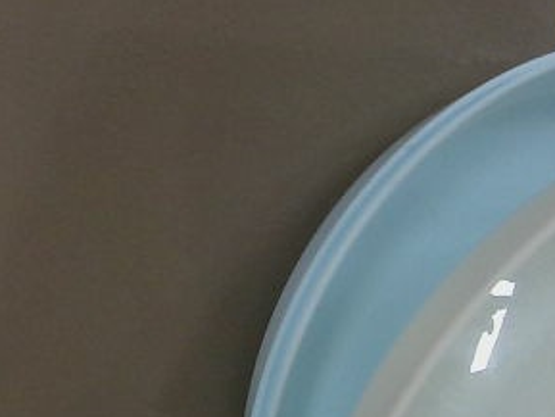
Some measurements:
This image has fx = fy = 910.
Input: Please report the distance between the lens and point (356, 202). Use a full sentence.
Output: Measured from the camera, point (356, 202) is 201 millimeters away.
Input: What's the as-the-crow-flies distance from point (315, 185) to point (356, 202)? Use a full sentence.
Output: Point (356, 202) lies at a distance from point (315, 185) of about 11 millimeters.
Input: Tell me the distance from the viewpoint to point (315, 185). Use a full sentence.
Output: The camera is separated from point (315, 185) by 197 millimeters.
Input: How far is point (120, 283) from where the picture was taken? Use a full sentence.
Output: In this image, the depth of point (120, 283) is roughly 181 millimeters.
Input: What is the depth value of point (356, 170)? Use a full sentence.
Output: Point (356, 170) lies at roughly 201 millimeters from the camera.
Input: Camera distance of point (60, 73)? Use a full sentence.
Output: The camera is separated from point (60, 73) by 169 millimeters.
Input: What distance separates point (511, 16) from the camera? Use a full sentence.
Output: The depth of point (511, 16) is 210 millimeters.
